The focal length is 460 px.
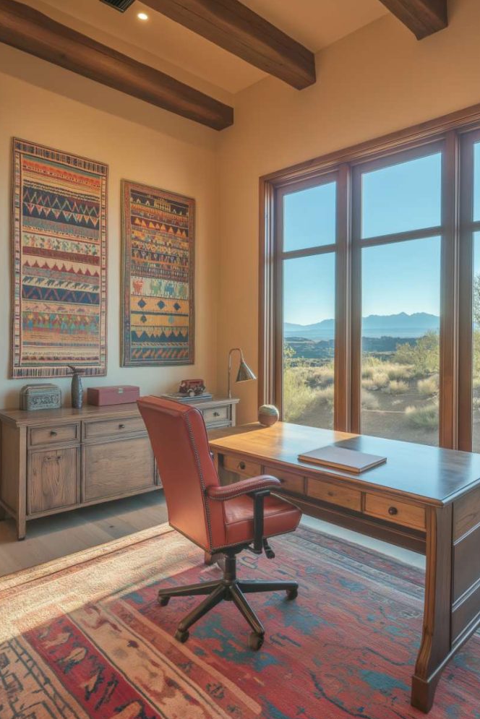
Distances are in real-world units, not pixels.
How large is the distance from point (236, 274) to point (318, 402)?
1.55 m

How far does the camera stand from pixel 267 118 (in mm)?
4195

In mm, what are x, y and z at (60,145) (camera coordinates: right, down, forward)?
(-1415, -1685, 3589)

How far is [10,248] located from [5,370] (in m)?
0.90

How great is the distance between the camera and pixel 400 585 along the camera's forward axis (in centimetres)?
247

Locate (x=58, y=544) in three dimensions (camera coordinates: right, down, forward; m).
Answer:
(-1.17, 1.19, 2.95)

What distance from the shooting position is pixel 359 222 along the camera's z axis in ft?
12.0

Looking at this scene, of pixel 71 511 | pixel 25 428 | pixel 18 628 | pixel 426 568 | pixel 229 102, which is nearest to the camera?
pixel 426 568

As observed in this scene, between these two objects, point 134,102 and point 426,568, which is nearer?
point 426,568

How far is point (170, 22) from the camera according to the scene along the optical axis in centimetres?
346

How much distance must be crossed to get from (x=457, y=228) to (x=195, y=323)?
8.15 feet

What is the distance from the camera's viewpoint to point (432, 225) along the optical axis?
323cm

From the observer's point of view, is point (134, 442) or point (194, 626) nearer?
point (194, 626)

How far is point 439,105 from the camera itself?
10.0 ft

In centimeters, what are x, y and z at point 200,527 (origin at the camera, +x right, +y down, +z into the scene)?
(-17, 73, 199)

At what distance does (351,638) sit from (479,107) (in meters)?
3.11

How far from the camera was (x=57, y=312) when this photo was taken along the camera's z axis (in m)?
3.61

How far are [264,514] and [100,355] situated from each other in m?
2.33

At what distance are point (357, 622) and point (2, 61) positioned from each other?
4.22 meters

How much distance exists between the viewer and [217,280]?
4.77 meters

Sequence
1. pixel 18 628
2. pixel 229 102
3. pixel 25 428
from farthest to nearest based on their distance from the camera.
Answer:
pixel 229 102, pixel 25 428, pixel 18 628

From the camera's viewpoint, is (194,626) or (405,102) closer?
(194,626)

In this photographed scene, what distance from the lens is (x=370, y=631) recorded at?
2.09 metres
